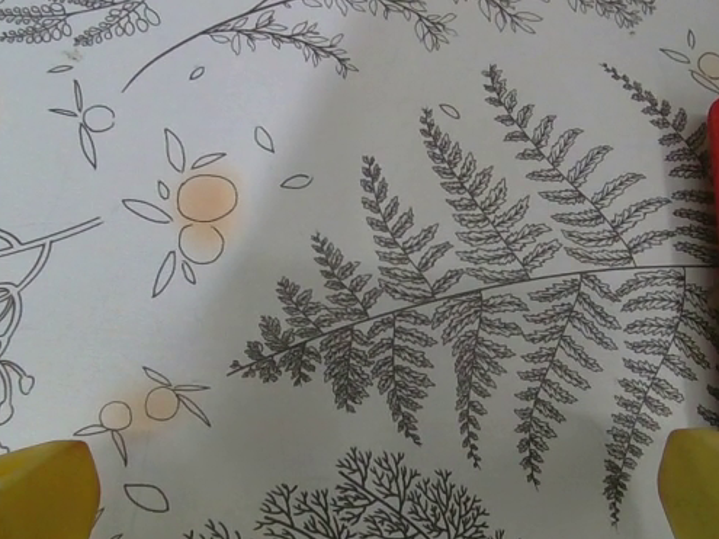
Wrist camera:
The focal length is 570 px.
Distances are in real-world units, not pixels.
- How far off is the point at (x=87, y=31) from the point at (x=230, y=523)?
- 111mm
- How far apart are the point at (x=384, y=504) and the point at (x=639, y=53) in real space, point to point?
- 121mm
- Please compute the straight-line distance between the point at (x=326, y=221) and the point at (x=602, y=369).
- 67mm
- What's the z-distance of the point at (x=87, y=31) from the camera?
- 128mm
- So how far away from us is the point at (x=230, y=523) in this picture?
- 110mm
